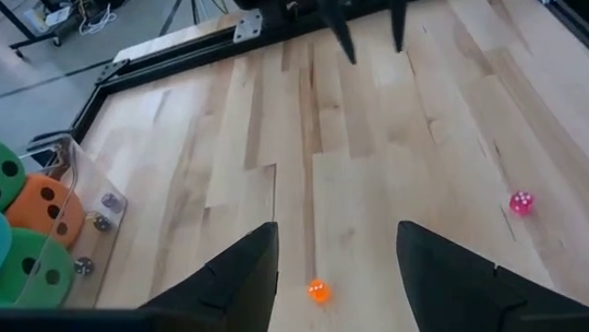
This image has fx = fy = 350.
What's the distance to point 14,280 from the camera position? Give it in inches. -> 13.4 inches
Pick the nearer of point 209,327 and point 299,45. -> Point 209,327
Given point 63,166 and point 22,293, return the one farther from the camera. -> Point 63,166
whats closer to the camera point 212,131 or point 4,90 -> Point 212,131
